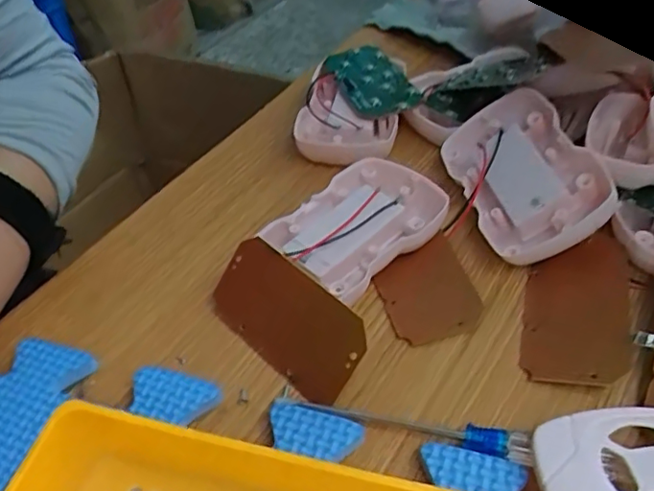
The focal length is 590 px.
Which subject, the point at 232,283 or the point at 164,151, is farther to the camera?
the point at 164,151

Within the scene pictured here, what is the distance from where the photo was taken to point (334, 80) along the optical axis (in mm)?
342

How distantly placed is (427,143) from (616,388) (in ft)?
0.544

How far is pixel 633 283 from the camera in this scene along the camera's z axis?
0.239m

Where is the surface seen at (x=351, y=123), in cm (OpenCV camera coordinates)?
(1.3, -6.6, 31.6)

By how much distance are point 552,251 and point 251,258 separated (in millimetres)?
127

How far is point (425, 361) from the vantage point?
231 millimetres

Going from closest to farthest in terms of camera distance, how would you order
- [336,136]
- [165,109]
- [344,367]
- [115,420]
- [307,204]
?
[115,420] → [344,367] → [307,204] → [336,136] → [165,109]

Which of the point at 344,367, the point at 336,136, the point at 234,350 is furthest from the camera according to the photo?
the point at 336,136

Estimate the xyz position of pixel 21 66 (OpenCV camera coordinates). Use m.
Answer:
(-0.155, -0.091, 0.297)

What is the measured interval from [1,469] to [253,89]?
70.0 centimetres

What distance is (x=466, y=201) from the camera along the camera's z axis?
0.910 feet

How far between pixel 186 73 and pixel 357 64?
2.082 feet

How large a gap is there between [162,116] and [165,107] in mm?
16

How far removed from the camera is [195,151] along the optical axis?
994 mm

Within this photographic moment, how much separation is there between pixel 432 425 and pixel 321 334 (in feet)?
0.170

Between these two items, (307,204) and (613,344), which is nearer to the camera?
(613,344)

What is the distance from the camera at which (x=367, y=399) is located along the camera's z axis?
0.722ft

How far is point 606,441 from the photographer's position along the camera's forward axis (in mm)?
187

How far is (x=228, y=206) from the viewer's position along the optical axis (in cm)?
30.5

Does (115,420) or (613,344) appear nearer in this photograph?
(115,420)

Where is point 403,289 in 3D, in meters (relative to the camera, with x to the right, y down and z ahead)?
(0.033, 0.019, 0.250)

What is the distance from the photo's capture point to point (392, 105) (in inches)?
12.61
